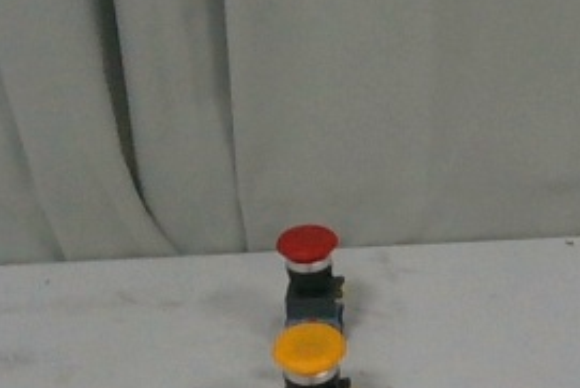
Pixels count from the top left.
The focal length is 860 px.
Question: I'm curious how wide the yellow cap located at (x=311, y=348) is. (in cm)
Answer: About 3.6 cm

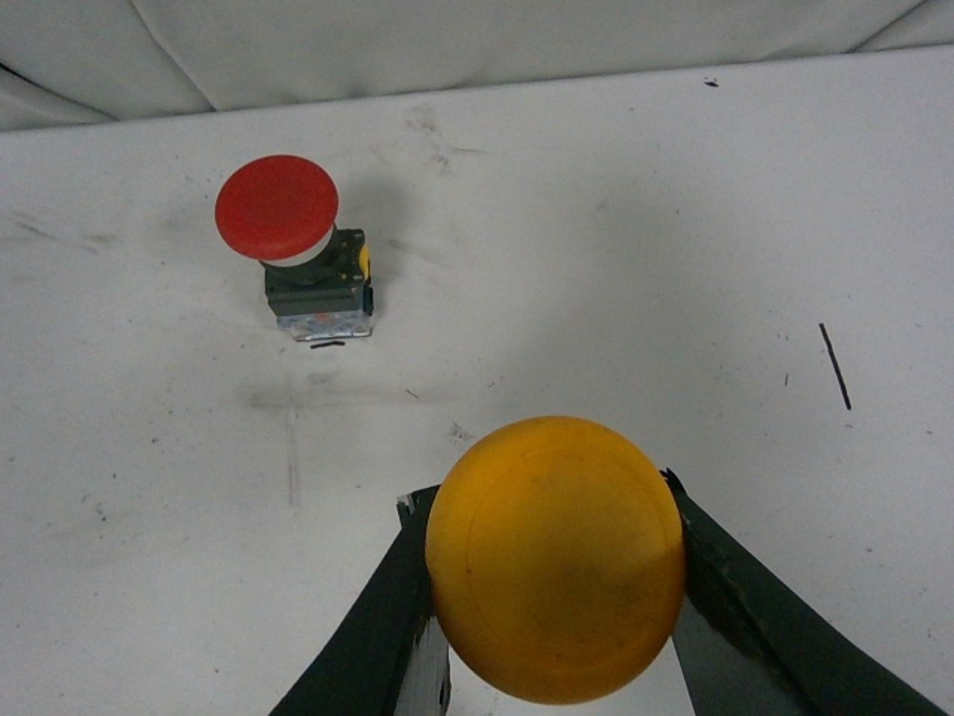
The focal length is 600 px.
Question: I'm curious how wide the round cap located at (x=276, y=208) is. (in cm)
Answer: About 3.8 cm

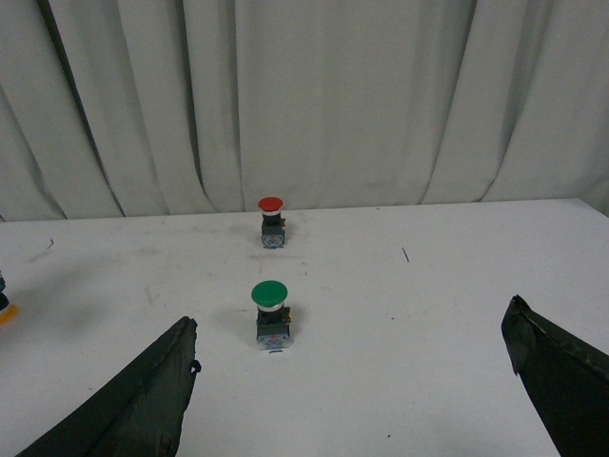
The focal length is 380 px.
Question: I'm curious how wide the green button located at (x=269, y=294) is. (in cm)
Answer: About 3.7 cm

